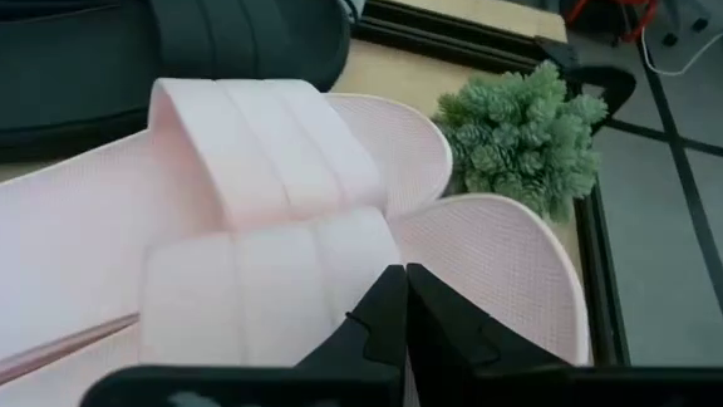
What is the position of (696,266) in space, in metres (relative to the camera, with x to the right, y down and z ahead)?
(1.251, 0.238, 1.483)

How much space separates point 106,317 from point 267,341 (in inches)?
3.41

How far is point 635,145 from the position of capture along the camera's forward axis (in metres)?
1.798

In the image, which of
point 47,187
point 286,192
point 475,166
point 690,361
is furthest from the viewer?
point 690,361

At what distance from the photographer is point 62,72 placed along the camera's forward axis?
220 millimetres

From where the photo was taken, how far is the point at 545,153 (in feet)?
0.984

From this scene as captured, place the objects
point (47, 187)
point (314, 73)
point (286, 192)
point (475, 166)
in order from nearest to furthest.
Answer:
point (286, 192)
point (47, 187)
point (314, 73)
point (475, 166)

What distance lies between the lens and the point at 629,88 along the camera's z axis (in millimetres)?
518

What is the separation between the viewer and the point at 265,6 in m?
0.233

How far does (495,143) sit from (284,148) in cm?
18.2

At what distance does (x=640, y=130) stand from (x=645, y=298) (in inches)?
34.49

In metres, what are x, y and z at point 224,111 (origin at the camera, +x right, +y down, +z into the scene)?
(-0.059, -0.039, 0.173)

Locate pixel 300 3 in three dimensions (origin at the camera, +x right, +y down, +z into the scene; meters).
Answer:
(-0.042, -0.138, 0.281)

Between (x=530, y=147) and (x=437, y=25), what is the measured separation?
32.8cm

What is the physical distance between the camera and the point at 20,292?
0.161 meters

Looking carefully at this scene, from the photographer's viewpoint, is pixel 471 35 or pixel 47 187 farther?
pixel 471 35

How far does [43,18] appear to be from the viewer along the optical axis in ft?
0.774

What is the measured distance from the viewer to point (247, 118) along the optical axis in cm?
17.5

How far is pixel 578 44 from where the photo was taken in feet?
7.002

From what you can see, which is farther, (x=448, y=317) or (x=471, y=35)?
(x=471, y=35)

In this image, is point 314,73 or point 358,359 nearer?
point 358,359

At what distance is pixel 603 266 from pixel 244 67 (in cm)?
35.5

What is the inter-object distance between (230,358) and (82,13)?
0.242 metres
